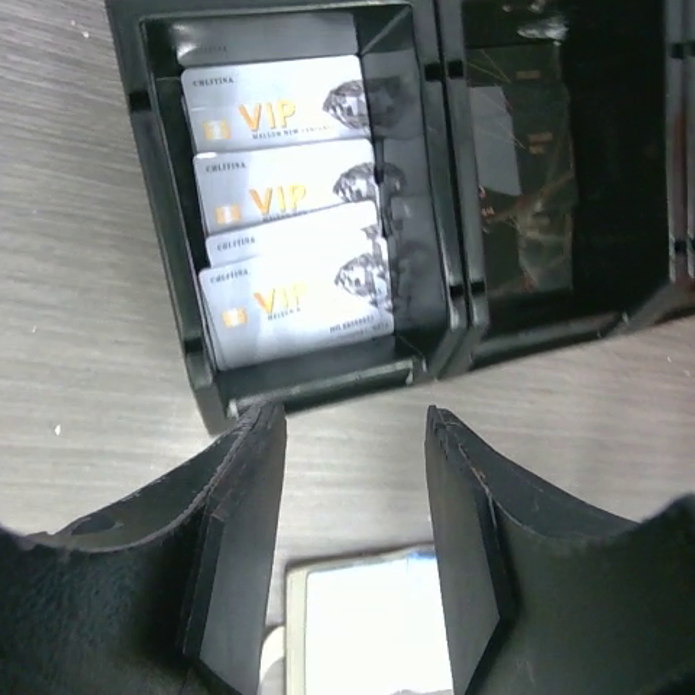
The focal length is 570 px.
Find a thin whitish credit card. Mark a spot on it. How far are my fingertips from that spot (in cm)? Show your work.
Where the fingertips would meet: at (353, 420), depth ≈ 14.9 cm
Thin whitish credit card: at (257, 187), depth ≈ 27.1 cm
Ahead = object depth - fingertip depth = 27.1 - 14.9 = 12.2 cm
Right of the fingertips ≈ -4.9 cm
Down from the fingertips ≈ -9.6 cm
Straight-line distance = √(ahead² + right² + down²) = √(12.2² + (-4.9)² + (-9.6)²) = 16.3 cm
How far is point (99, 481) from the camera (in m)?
0.294
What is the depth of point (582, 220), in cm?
32.9
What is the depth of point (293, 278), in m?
0.287
